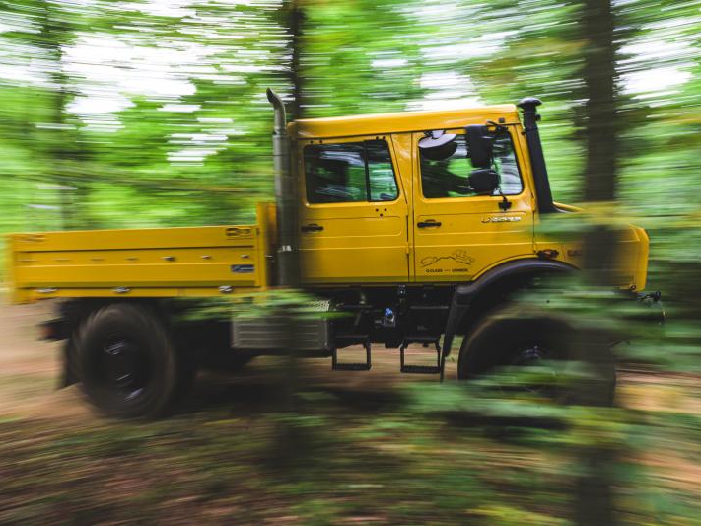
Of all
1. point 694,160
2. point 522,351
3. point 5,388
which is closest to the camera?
point 694,160

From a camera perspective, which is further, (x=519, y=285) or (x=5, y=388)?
(x=5, y=388)

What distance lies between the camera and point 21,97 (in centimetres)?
383

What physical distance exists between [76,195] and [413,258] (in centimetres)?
258

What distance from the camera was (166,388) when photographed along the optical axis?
4409 millimetres

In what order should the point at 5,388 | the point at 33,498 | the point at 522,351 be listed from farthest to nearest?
the point at 5,388 > the point at 522,351 > the point at 33,498

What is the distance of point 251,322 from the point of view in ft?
13.6

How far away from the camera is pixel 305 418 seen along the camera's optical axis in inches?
124

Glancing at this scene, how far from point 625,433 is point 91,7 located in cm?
414

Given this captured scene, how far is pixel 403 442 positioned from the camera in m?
3.12

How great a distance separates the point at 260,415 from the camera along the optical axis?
4566 millimetres

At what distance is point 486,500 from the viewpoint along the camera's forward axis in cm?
273

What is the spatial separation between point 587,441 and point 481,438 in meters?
0.97

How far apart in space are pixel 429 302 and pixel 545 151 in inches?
63.4

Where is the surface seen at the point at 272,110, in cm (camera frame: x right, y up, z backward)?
(-51, 99, -336)

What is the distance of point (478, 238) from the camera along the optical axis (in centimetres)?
419

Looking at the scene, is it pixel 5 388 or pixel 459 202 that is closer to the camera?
pixel 459 202

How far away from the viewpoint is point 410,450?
3241 millimetres

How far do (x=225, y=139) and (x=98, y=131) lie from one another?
1.32m

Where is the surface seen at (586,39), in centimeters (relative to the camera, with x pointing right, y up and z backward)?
(71, 68, -158)

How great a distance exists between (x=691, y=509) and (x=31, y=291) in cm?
497

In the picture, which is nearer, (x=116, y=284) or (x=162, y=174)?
(x=162, y=174)

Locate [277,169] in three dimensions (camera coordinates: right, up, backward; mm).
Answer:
(-453, 581, -3208)
